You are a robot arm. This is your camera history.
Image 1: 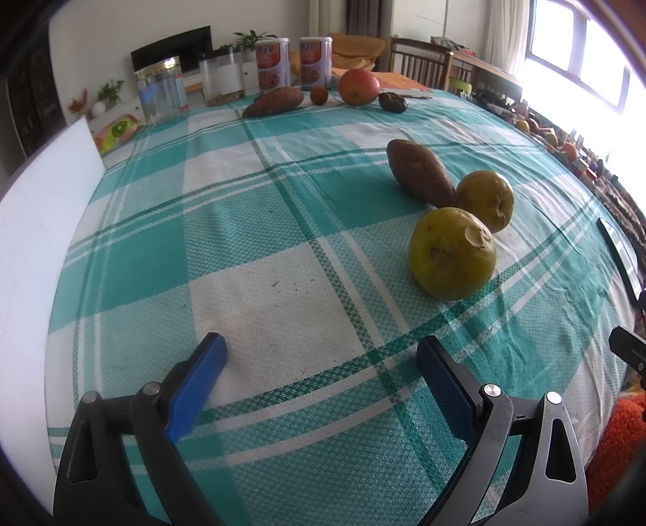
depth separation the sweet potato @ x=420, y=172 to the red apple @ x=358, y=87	13.8 cm.
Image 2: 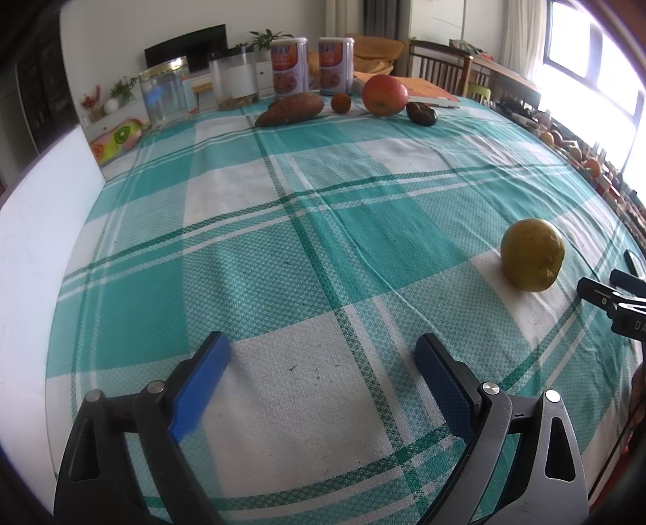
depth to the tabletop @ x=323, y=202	17.8 cm.
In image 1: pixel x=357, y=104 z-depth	33.2 cm.
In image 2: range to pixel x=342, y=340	11.5 cm.
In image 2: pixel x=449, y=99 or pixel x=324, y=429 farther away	Pixel x=449, y=99.
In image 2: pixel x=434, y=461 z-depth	7.6 cm.
